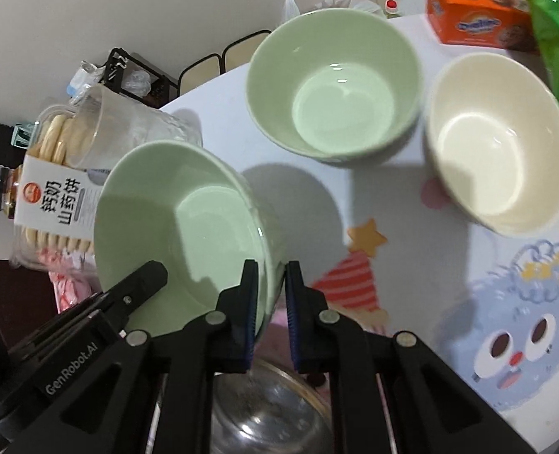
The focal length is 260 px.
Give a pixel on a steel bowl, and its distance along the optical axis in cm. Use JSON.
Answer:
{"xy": [268, 419], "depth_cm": 19.8}

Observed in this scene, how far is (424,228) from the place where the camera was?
0.526 ft

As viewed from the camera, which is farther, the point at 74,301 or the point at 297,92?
the point at 74,301

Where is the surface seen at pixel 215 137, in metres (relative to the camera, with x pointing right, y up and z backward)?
(-0.061, 0.085, -0.229)

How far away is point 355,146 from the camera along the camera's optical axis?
0.180 m

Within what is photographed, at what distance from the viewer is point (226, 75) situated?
8.92 inches

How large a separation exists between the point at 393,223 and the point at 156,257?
16.6cm

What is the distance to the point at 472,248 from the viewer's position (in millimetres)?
145

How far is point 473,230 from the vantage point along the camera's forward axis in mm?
145

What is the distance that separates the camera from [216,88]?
0.759ft

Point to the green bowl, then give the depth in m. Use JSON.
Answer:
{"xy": [181, 242], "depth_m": 0.161}

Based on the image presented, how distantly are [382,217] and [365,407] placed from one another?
14.6 centimetres

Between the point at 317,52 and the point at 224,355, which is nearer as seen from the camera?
the point at 224,355

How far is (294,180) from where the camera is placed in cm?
19.8

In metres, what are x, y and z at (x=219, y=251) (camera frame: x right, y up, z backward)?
(-0.036, -0.015, -0.153)

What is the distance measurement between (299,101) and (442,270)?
17.7 cm

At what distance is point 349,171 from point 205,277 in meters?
0.127

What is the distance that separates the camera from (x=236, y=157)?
0.720 ft
